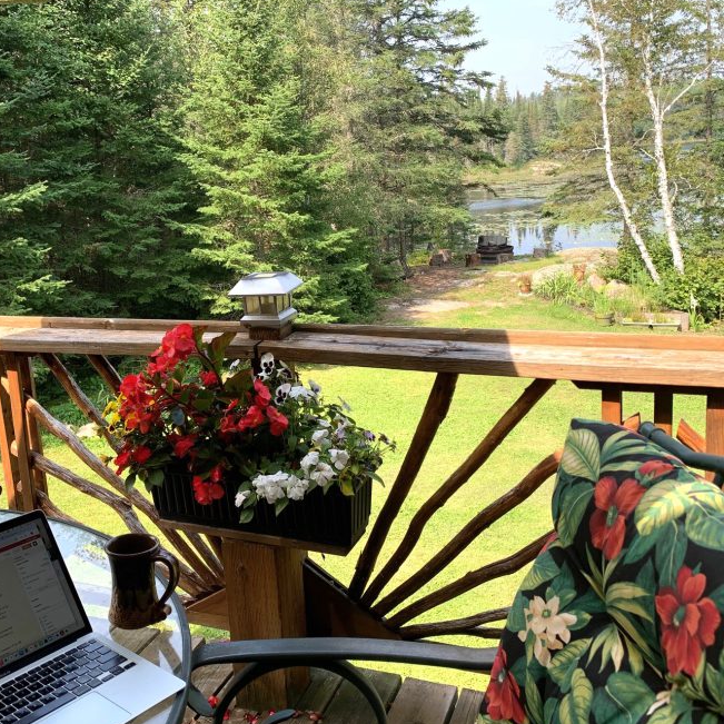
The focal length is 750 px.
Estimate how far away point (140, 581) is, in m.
1.059
